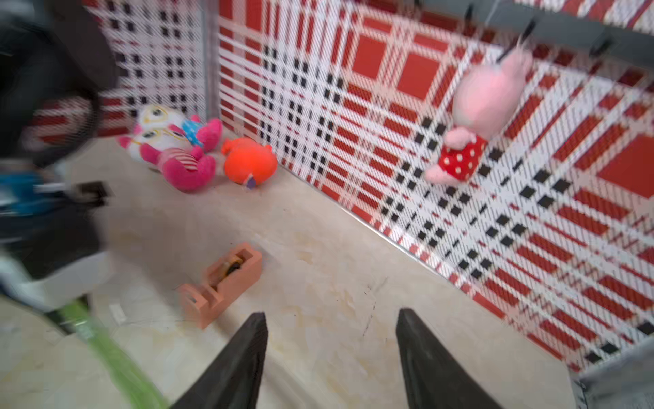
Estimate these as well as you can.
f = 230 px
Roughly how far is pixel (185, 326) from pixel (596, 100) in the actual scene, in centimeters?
66.4 centimeters

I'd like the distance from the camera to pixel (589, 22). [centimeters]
28.2 centimeters

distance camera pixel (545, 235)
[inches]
16.6 inches

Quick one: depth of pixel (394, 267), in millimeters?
525 millimeters

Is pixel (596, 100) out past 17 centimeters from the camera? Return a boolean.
true

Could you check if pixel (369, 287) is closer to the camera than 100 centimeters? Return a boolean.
true

